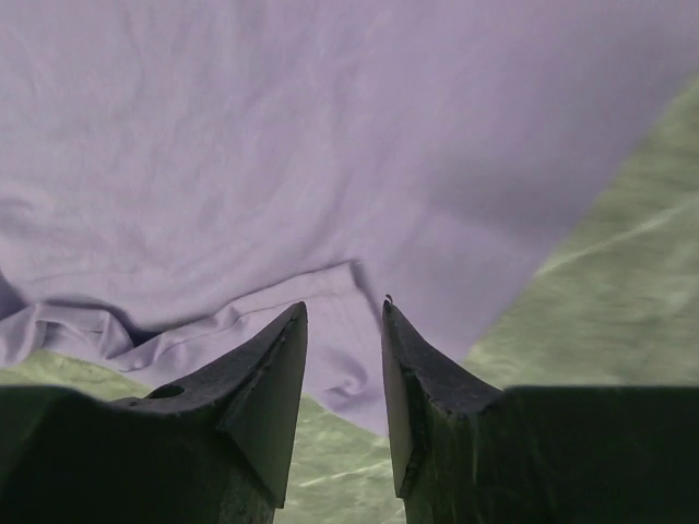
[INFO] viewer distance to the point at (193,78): 192 mm
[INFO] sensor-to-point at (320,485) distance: 342 mm
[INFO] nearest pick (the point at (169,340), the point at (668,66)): The point at (668,66)
